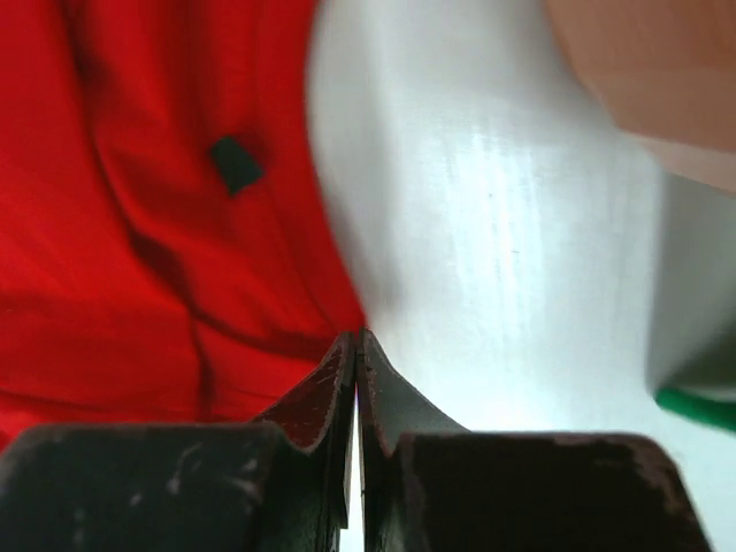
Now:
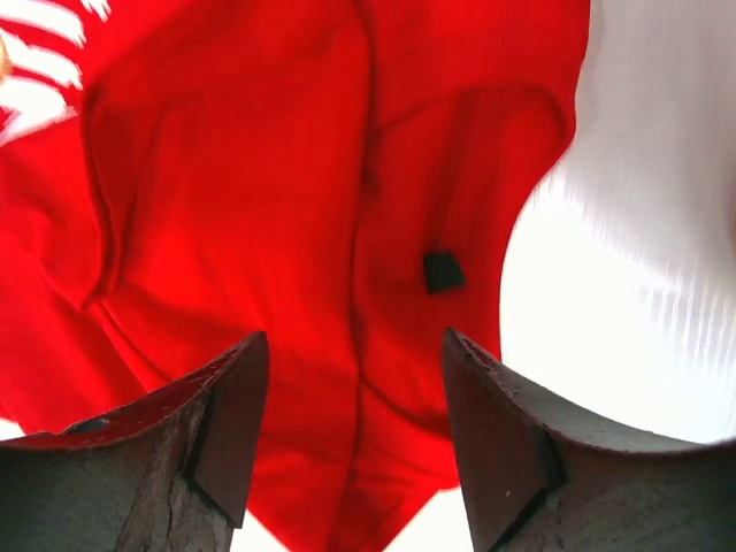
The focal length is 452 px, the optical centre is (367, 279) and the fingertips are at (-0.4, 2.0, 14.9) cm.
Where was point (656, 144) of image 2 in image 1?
out of view
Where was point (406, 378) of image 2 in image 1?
[236, 300]
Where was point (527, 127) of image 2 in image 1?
out of view
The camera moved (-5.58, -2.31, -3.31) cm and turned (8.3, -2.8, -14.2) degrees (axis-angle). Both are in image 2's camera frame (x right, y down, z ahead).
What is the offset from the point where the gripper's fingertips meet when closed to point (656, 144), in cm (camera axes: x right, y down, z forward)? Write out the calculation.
Match in image 1: out of view, so can't triangulate
Depth by eye ≈ 15.4 cm
Right of the camera ≈ 10.0 cm
Down from the camera ≈ -4.7 cm
From the fingertips = (right, down, depth) - fingertips = (10.0, -4.7, 15.4) - (-0.4, 2.0, 14.9) = (10.4, -6.7, 0.5) cm
Would closing now pinch that exact spot? no
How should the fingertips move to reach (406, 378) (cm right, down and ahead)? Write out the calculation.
Match in image 1: (236, 300)
Lens distortion: small
With the camera's turn undone = (236, 300) rotated by (-8.3, 2.8, 14.2) degrees = (249, 335)
Disparity in x = 249 - 406 = -157 px
Pixels from centre = 249 - 367 = -118 px
Depth = (focal length · move right - pixels from centre · move ahead) / disparity = (452 · (-5.58) - (-118) · (-3.31)) / (-157) = (-2522.16 - 390.58) / (-157) = -2912.74 / (-157) = 18.6 cm
Right of the camera = (x - centre x) · depth / focal length = (406 - 367) · 18.6 / 452 = 1.6 cm
Down from the camera = (y - centre y) · depth / focal length = (378 - 279) · 18.6 / 452 = 4.1 cm
From the fingertips = (right, down, depth) - fingertips = (1.6, 4.1, 18.6) - (-0.4, 2.0, 14.9) = (2.0, 2.1, 3.7) cm
Would closing now pinch that exact spot? no
